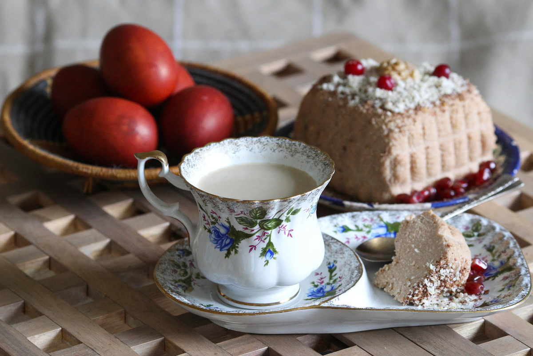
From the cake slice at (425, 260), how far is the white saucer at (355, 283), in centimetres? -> 4.2 centimetres.
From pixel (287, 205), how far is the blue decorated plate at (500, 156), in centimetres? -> 26.7 centimetres.
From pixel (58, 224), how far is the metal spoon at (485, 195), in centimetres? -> 28.2 centimetres.
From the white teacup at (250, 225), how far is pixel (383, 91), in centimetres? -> 20.1 centimetres.
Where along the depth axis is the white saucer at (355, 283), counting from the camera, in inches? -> 20.0 inches.
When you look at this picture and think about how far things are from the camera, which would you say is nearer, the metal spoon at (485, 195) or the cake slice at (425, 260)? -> The cake slice.
